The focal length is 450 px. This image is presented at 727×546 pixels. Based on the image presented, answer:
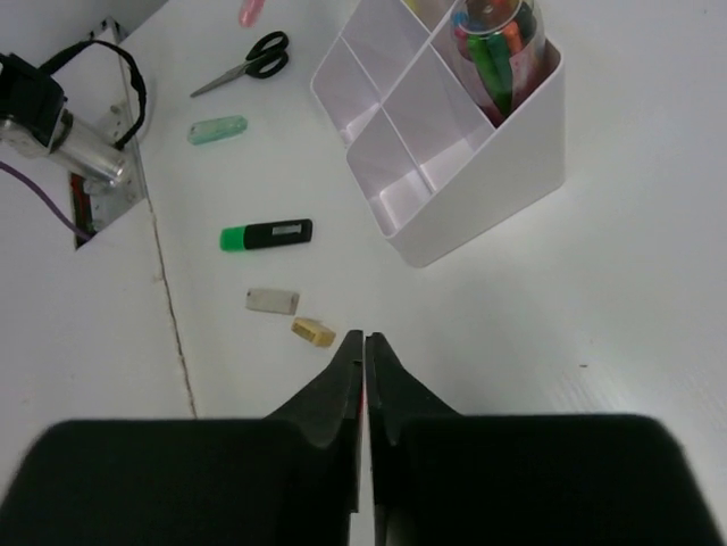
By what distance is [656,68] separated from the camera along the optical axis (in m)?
0.35

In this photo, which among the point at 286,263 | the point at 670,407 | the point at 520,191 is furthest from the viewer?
the point at 286,263

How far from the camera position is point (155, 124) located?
0.61 m

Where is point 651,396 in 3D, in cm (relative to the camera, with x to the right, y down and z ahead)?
(18.2, 7.7, 28.8)

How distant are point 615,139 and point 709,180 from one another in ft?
0.23

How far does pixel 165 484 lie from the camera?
0.03m

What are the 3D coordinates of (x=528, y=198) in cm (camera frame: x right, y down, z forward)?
(12.3, -6.3, 35.1)

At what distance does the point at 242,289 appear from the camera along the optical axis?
0.46 meters

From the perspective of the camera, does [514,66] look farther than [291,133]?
No

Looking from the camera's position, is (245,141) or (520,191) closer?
(520,191)

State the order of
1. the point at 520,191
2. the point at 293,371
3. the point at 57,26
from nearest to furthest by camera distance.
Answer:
the point at 520,191, the point at 293,371, the point at 57,26

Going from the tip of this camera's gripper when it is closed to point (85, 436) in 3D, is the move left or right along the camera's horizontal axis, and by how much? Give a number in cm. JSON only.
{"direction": "left", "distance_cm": 1.9}

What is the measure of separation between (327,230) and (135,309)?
0.25 m

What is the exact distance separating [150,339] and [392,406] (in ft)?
1.54

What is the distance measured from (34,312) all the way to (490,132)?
2.021 feet

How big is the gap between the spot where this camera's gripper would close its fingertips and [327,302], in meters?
0.26

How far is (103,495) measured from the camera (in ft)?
0.10

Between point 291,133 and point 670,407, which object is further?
point 291,133

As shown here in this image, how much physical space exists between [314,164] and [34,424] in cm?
44.3

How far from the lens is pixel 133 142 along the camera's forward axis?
61.1cm

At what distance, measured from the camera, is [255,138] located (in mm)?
520

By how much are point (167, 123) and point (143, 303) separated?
25.8cm

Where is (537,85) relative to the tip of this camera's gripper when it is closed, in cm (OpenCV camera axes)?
(9.8, -13.2, 10.5)

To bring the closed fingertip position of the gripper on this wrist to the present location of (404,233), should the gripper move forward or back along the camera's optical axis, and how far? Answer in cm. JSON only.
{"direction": "forward", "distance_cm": 17.4}

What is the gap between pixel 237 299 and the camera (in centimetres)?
45.4

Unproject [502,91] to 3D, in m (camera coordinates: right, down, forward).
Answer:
(0.074, -0.106, 0.252)

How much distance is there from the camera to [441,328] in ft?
1.18
